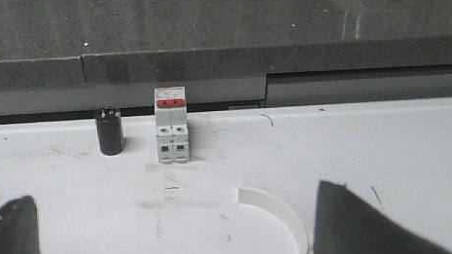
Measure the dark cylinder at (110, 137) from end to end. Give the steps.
Real size ≈ 5.7 cm
Edges: (107, 108), (112, 155)
Apparent size = √((112 - 107)² + (155 - 108)²) = 47 px
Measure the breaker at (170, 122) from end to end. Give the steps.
Real size ≈ 8.3 cm
Edges: (169, 88), (173, 162)
Apparent size = √((173 - 169)² + (162 - 88)²) = 74 px
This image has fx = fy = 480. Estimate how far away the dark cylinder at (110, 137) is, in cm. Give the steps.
Distance from the camera = focal length × real size / apparent size = 480 × 5.7 / 47 = 58.2 cm
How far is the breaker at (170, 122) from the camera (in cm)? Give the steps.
Distance from the camera = focal length × real size / apparent size = 480 × 8.3 / 74 = 53.8 cm
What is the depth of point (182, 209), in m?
0.488
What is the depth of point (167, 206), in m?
0.491
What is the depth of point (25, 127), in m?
0.616
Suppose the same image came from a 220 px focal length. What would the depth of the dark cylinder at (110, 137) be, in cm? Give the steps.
Distance from the camera = focal length × real size / apparent size = 220 × 5.7 / 47 = 26.7 cm
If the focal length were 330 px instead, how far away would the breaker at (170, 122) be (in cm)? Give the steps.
Distance from the camera = focal length × real size / apparent size = 330 × 8.3 / 74 = 37.0 cm
